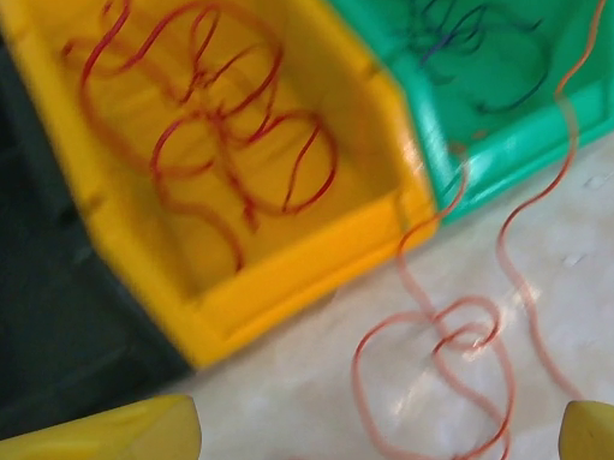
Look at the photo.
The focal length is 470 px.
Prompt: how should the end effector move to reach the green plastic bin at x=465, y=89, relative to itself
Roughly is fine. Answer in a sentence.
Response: Measured from the fingertips in the gripper frame, the green plastic bin at x=465, y=89 lies 50 mm to the right, 35 mm up and 220 mm forward.

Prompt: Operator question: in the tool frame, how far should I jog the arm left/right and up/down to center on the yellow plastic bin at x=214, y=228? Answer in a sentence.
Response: The in-plane displacement from the gripper axis to the yellow plastic bin at x=214, y=228 amounts to 84 mm to the left and 23 mm down.

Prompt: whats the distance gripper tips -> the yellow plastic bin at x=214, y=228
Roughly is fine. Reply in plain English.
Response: Straight-line range from the fingertips to the yellow plastic bin at x=214, y=228: 174 mm.

